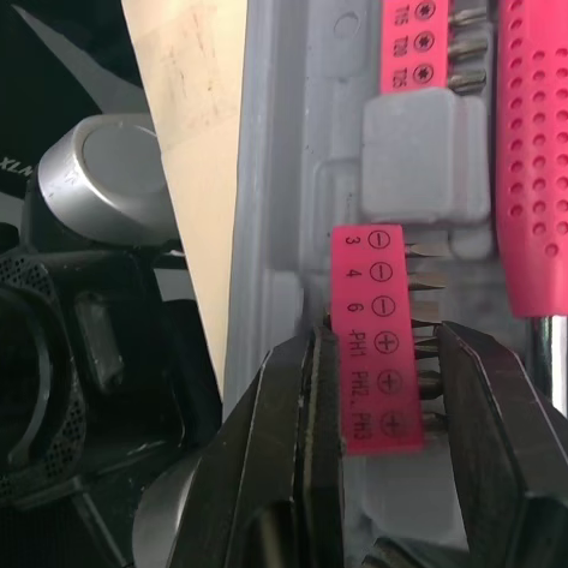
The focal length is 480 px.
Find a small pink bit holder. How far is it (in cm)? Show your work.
Location: (371, 302)
Opposite edges: (362, 225), (384, 452)
Apparent size = sqrt((384 - 362)**2 + (452 - 225)**2) = 228 px
Actual size ~ 4.8 cm
Depth = focal length * actual size / apparent size = 480 * 4.8 / 228 = 10.1 cm
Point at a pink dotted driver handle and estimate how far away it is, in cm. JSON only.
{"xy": [550, 156], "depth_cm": 9.8}
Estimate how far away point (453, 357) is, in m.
0.085
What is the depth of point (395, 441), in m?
0.090
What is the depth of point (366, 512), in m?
0.102
